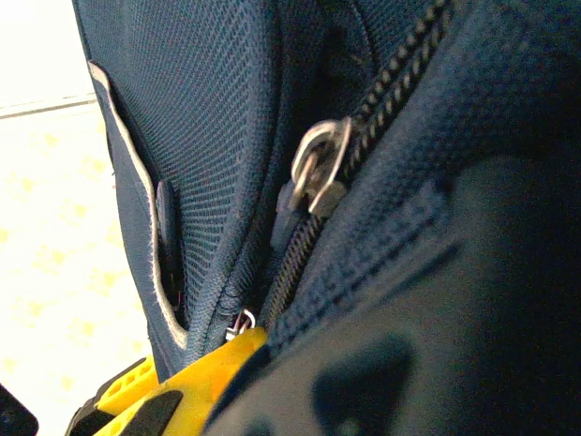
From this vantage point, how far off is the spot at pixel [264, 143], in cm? roughly 9.9 cm
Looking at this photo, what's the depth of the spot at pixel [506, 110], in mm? roughly 62 mm
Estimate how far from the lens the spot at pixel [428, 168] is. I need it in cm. roughly 6.9 cm
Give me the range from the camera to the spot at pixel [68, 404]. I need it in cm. roughly 64.9 cm
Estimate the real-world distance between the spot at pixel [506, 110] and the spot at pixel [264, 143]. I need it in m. roughly 0.057 m
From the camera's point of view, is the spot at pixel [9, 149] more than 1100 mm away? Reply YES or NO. NO
